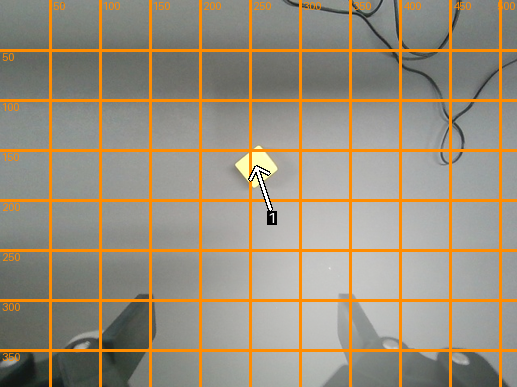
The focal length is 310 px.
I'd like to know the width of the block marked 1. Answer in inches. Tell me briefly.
I'd say 2.1 inches.
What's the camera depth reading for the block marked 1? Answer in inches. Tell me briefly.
19.9 inches from the camera.
